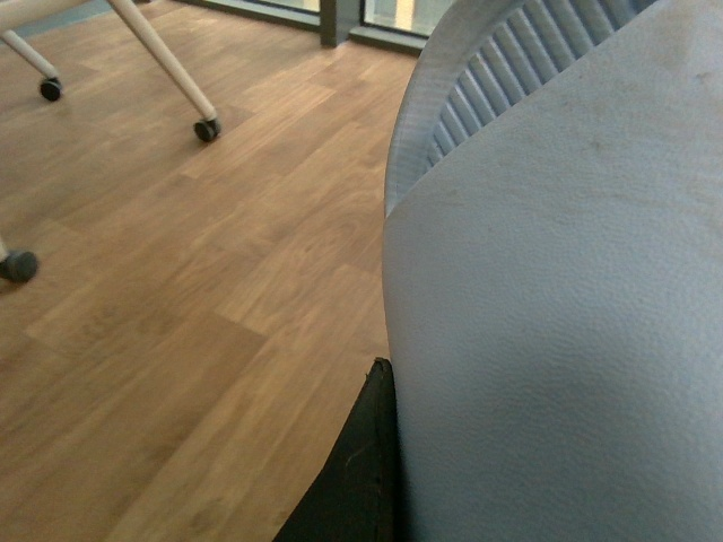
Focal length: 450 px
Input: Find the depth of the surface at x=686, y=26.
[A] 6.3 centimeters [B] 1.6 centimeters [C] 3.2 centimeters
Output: [A] 6.3 centimeters
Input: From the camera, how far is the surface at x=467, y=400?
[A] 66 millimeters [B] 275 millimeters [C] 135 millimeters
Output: [A] 66 millimeters
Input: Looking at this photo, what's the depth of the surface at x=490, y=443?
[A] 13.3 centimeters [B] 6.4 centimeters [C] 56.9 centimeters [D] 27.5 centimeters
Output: [B] 6.4 centimeters
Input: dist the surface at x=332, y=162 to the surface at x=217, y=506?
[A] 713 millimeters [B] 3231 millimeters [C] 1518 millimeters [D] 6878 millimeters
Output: [A] 713 millimeters
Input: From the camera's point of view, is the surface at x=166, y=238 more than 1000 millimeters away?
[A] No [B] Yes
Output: [A] No
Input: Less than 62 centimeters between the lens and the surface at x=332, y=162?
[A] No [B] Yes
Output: [A] No
